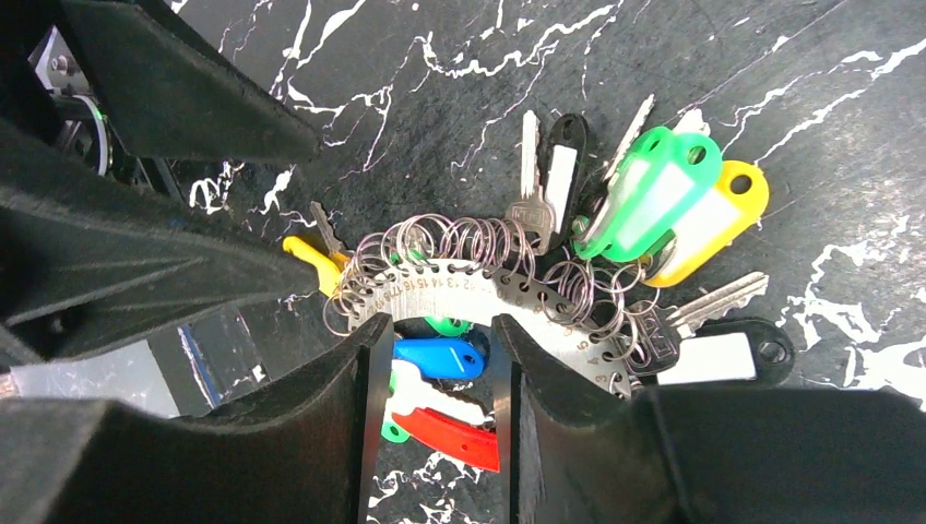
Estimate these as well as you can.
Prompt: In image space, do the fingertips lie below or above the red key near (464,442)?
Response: above

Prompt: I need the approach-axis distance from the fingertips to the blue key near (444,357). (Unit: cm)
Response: 2.0 cm

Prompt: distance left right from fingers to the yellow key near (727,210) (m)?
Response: 0.086 m right

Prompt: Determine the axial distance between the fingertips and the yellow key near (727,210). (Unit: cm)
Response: 1.8 cm

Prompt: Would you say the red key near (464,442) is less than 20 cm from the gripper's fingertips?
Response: yep

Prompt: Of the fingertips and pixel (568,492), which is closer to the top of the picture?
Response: the fingertips

